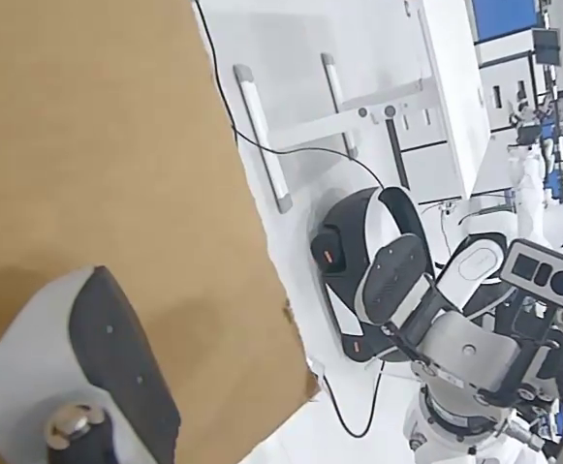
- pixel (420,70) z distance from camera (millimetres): 3716
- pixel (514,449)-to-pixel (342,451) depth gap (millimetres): 1578
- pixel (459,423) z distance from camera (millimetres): 303
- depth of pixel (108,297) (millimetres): 104
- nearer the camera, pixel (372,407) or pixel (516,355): pixel (516,355)
